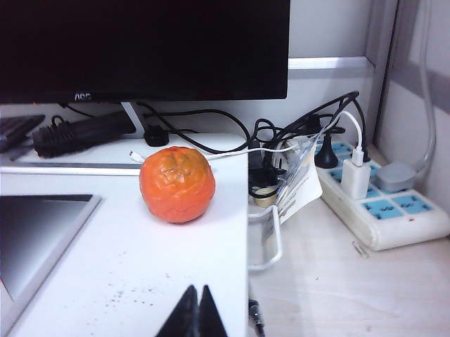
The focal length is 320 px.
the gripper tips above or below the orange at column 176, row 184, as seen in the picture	Below.
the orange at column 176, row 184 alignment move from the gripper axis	4.2 centimetres left, 8.2 centimetres down.
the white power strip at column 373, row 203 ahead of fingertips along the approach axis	24.3 centimetres.
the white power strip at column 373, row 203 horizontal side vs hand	Right.
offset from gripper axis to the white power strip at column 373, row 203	17.4 centimetres right, 15.4 centimetres down.
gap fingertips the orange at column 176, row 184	19.8 centimetres.
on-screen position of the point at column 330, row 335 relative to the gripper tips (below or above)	Below.
